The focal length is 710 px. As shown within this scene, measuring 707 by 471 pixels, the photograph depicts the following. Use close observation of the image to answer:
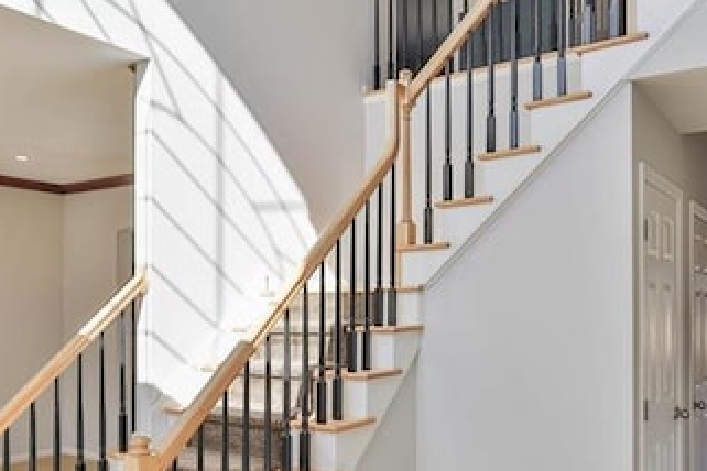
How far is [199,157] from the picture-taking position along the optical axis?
368 cm

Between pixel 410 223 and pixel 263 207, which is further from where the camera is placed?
pixel 263 207

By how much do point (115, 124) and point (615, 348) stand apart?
3.33 metres

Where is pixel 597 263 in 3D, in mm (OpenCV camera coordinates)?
(1005, 121, 2899)

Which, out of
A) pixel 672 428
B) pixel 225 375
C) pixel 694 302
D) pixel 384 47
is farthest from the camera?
pixel 384 47

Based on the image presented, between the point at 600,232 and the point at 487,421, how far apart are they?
96 centimetres

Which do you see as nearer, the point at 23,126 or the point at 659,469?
the point at 659,469

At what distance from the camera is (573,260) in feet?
9.70

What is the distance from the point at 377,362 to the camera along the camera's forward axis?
315 cm

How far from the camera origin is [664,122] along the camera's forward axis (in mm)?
3381

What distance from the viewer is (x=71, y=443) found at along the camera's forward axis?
21.6 ft

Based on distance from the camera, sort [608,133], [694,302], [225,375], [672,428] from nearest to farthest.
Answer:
1. [225,375]
2. [608,133]
3. [672,428]
4. [694,302]

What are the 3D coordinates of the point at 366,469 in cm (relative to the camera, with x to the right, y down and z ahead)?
(6, 101, 295)

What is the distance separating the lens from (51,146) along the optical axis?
523 centimetres

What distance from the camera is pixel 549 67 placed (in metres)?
3.67

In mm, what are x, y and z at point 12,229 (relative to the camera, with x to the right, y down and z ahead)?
(-3114, -29, 6496)

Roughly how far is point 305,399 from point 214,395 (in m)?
0.54

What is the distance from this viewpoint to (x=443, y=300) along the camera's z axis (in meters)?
3.28

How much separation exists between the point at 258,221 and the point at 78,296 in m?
3.52

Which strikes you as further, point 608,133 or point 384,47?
point 384,47

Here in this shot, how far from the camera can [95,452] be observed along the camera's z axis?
21.1 feet

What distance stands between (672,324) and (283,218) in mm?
2215

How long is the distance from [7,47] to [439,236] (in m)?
2.13
